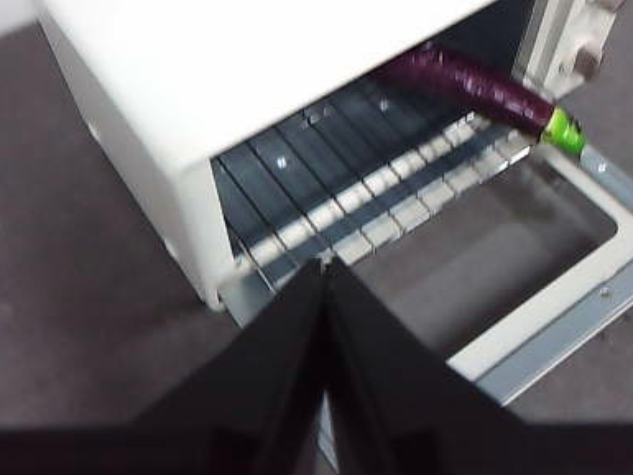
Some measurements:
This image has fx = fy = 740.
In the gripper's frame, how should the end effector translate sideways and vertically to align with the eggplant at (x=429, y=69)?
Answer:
Right by 7.4 cm and down by 7.1 cm
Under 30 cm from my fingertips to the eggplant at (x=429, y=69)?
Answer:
Nope
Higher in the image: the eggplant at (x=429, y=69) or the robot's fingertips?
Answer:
The eggplant at (x=429, y=69)
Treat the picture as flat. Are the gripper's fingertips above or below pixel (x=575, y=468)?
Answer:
Above
